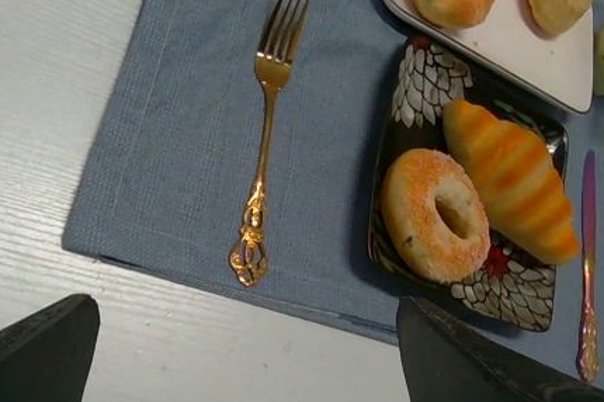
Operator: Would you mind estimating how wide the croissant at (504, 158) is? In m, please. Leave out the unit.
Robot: 0.058
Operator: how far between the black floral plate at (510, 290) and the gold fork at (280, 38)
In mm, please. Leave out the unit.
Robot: 266
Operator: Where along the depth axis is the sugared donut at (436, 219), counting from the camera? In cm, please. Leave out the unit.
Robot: 37.0
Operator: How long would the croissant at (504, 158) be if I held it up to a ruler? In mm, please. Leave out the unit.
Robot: 145
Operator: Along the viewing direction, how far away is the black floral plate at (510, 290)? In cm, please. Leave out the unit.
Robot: 44.2
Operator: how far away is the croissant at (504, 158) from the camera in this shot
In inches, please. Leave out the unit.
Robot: 15.9
